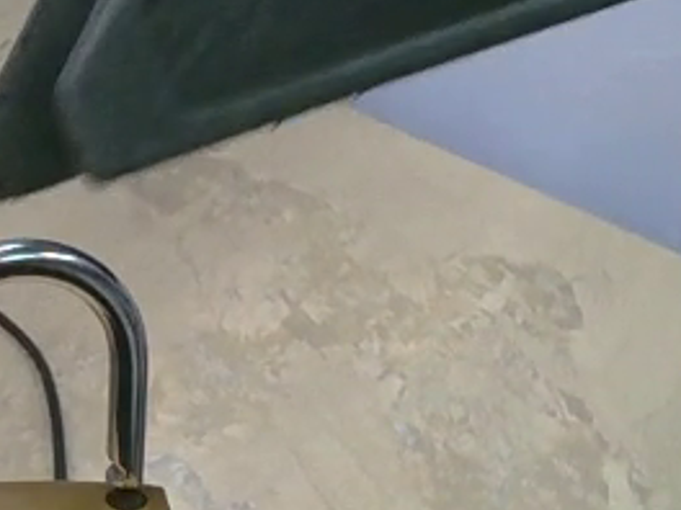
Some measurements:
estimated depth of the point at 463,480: 0.538 meters
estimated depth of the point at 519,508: 0.534 meters
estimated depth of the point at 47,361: 0.527 meters
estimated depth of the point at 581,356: 0.632 meters
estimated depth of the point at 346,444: 0.537 meters
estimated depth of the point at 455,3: 0.139 meters
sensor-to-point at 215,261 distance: 0.618 meters
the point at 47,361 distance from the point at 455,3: 0.425 meters
